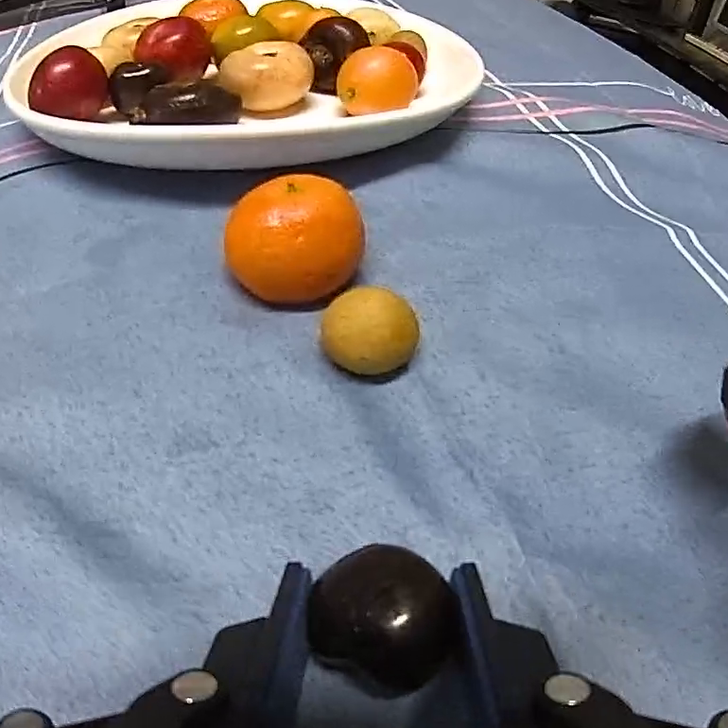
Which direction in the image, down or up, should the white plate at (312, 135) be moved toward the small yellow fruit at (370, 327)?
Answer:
down
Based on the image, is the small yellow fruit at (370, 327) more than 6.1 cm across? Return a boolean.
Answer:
False
